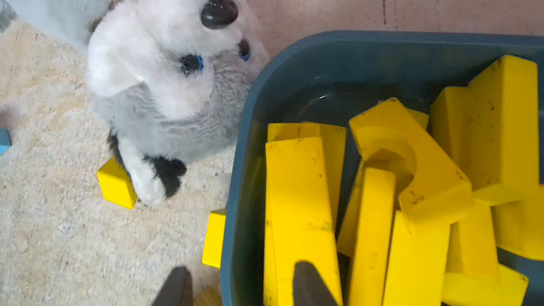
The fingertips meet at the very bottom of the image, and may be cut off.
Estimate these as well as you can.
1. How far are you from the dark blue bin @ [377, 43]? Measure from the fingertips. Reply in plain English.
The separation between the fingertips and the dark blue bin @ [377, 43] measures 5 inches.
